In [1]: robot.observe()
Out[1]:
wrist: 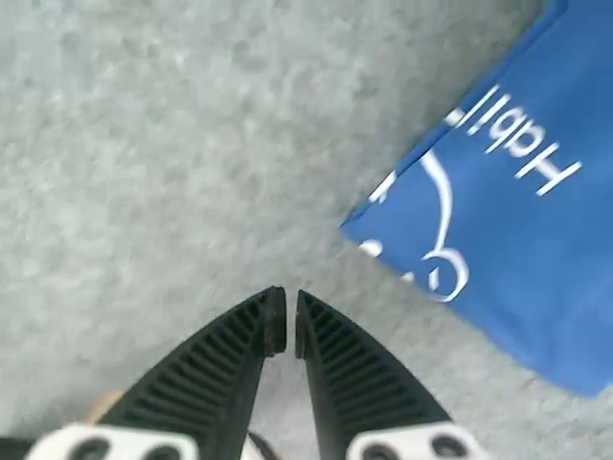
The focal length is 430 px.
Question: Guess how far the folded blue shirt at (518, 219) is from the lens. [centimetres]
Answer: Roughly 19 cm.

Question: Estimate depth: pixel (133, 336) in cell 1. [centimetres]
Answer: Somewhere near 25 cm.

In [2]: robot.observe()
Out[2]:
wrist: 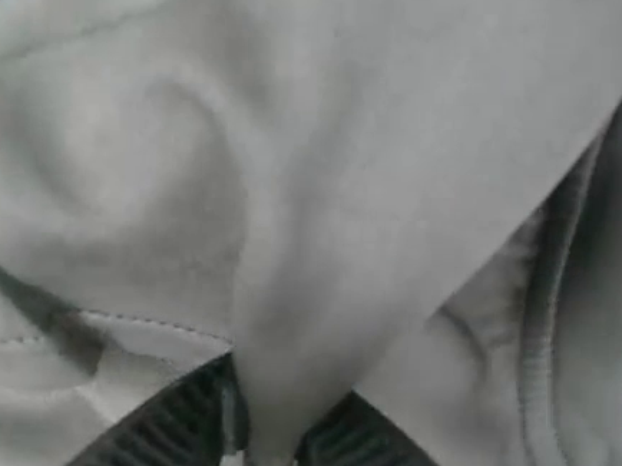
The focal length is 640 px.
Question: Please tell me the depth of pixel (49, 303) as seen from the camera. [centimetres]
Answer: Its depth is about 15 cm.

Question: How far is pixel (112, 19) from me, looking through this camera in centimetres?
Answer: 12 cm.

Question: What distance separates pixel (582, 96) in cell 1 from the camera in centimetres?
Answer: That's 17 cm.

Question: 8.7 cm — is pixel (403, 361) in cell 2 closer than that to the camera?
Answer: no

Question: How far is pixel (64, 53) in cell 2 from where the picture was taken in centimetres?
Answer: Estimated at 13 cm.

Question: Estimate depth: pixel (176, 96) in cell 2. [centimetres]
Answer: Approximately 13 cm.

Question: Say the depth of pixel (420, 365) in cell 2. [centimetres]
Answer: Maybe 15 cm.

